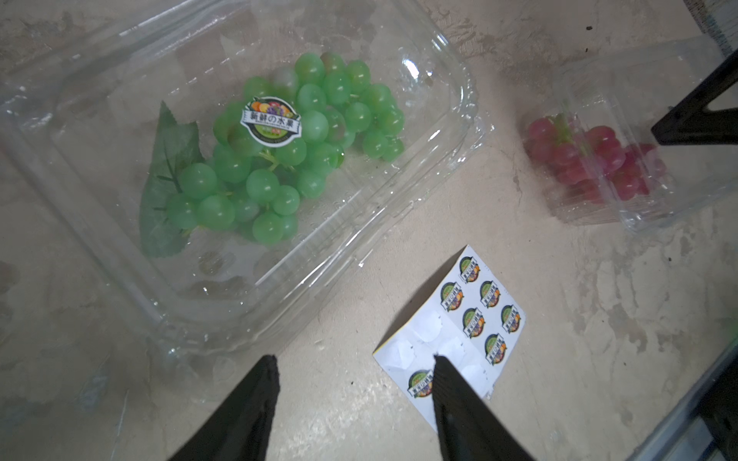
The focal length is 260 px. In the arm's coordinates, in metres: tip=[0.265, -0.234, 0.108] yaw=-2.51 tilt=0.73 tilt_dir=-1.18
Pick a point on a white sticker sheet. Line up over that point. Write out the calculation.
White sticker sheet: pixel (459, 319)
Where the gripper would land: (330, 331)
Error right in the picture ~ 0.099 m
Error up in the picture ~ 0.006 m
Picture right, in the arm's axes = (cos(yaw), sin(yaw)) = (cos(-2.51), sin(-2.51)) = (-0.807, -0.590)
Picture up, in the arm's axes = (-sin(yaw), cos(yaw)) = (0.590, -0.807)
Move = error right * picture right + error up * picture up = 0.099 * (-0.807, -0.590) + 0.006 * (0.590, -0.807) = (-0.076, -0.063) m
Target = tip + move = (0.265, -0.234) + (-0.076, -0.063) = (0.189, -0.297) m
Length of the move = sqrt((-0.076)**2 + (-0.063)**2) = 0.099 m
Lined up before moving (within 0.02 m)? 0.099 >= 0.02, so no
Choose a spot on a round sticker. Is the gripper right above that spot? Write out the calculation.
Round sticker: pixel (270, 121)
Where the gripper would land: (330, 331)
Error right in the picture ~ -0.037 m
Error up in the picture ~ 0.093 m
Picture right, in the arm's axes = (cos(yaw), sin(yaw)) = (cos(-2.51), sin(-2.51)) = (-0.807, -0.590)
Picture up, in the arm's axes = (-sin(yaw), cos(yaw)) = (0.590, -0.807)
Move = error right * picture right + error up * picture up = -0.037 * (-0.807, -0.590) + 0.093 * (0.590, -0.807) = (0.085, -0.053) m
Target = tip + move = (0.265, -0.234) + (0.085, -0.053) = (0.350, -0.287) m
Length of the move = sqrt(0.085**2 + (-0.053)**2) = 0.100 m
Lined up (within 0.02 m)? 0.100 >= 0.02, so no
